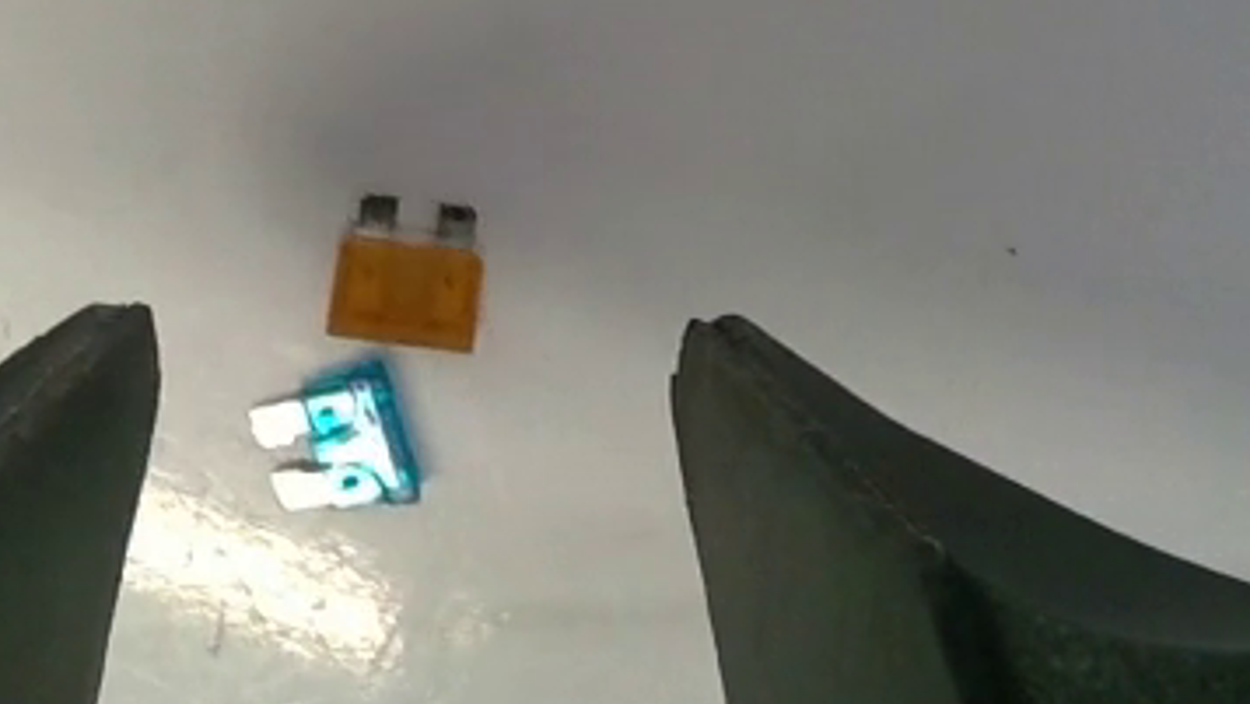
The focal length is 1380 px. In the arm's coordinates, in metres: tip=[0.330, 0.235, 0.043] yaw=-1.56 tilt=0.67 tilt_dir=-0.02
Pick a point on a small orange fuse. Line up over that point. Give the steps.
Small orange fuse: pixel (404, 288)
Where the gripper would land: (391, 280)
Gap right in the picture ~ 0.002 m
Gap up in the picture ~ -0.001 m
Picture right, in the arm's axes = (cos(yaw), sin(yaw)) = (cos(-1.56), sin(-1.56)) = (0.011, -1.000)
Picture up, in the arm's axes = (-sin(yaw), cos(yaw)) = (1.000, 0.011)
Move = gap right * picture right + gap up * picture up = 0.002 * (0.011, -1.000) + (-0.001) * (1.000, 0.011) = (-0.001, -0.002) m
Goal = tip + move = (0.330, 0.235) + (-0.001, -0.002) = (0.329, 0.233) m
Distance to move = sqrt((-0.001)**2 + (-0.002)**2) = 0.002 m
Lined up to begin with (within 0.02 m)? 0.002 < 0.02, so yes
